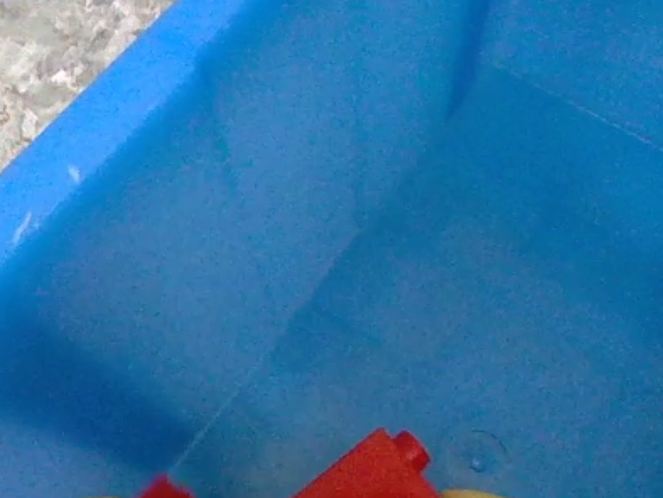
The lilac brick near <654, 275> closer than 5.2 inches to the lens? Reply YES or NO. Not in this picture
depth from camera for point <210, 284>
(Unit: inches) Approx. 5.2 inches
the depth at point <156, 220>? (Unit: inches) Approx. 4.0 inches
